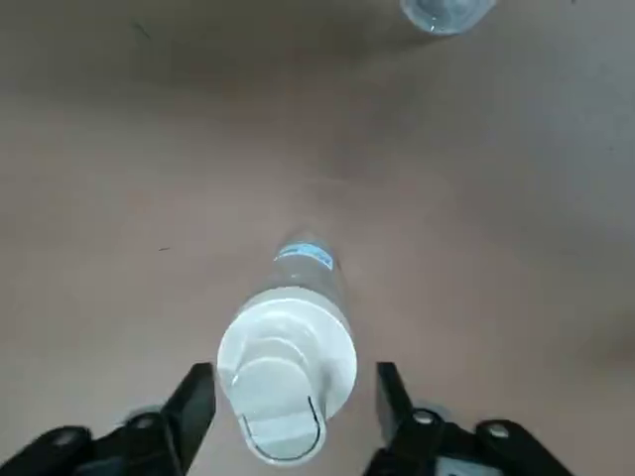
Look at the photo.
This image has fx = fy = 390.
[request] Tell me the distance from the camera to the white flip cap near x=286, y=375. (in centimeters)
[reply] 12.7
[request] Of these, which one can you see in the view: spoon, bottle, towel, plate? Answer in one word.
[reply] Bottle
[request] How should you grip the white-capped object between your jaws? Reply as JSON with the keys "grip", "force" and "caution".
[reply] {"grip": "close both jaws evenly on opposite sides of it", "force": "gentle", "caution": "avoid pressing on the top of the cap, in case it opens"}
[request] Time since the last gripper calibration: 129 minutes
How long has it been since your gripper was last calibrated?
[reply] 129 minutes
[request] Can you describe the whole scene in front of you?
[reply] I'm looking down at a plain, brownish surface with soft shadows across it. A clear container with a white cap and a blue-and-white label is between my two black gripper jaws. Part of another clear object shows at the top edge of the view.
